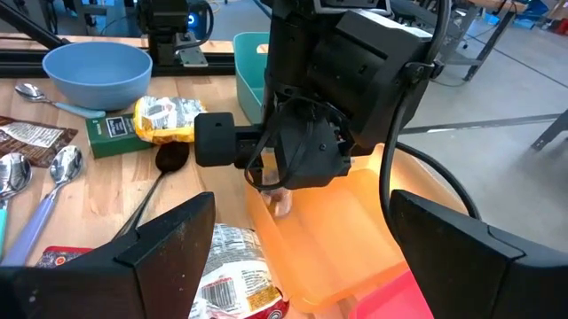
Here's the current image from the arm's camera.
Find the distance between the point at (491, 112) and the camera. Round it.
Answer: 279 cm
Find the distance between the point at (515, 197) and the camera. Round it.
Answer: 194 cm
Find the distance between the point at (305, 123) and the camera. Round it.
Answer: 25 cm
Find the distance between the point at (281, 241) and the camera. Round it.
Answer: 30 cm
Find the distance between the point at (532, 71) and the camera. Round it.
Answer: 393 cm
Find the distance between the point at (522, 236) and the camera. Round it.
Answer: 168 cm
